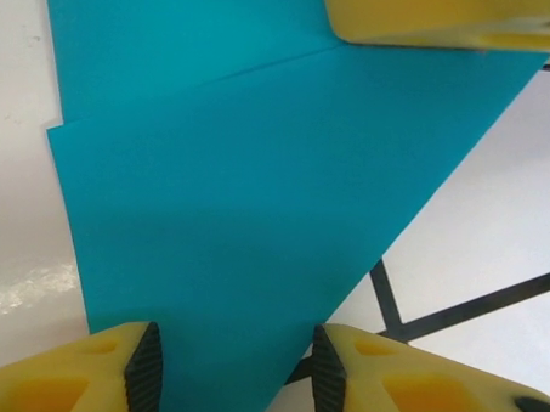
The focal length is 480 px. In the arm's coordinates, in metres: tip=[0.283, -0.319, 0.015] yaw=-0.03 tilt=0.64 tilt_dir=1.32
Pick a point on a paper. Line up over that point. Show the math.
Paper: at (245, 179)
Spot straight below the gripper: (232, 341)
Gap right in the picture ≈ 0.002 m
Gap up in the picture ≈ 0.034 m
Picture right, in the arm's axes = (cos(yaw), sin(yaw)) = (cos(-0.03), sin(-0.03)) = (1.000, -0.030)
Picture up, in the arm's axes = (-sin(yaw), cos(yaw)) = (0.030, 1.000)
Move = gap right * picture right + gap up * picture up = 0.002 * (1.000, -0.030) + 0.034 * (0.030, 1.000) = (0.003, 0.034) m
Target = tip + move = (0.283, -0.319) + (0.003, 0.034) = (0.286, -0.285) m
Length of the move = sqrt(0.003^2 + 0.034^2) = 0.034 m
Already lined up (within 0.02 m)? 0.034 >= 0.02, so no
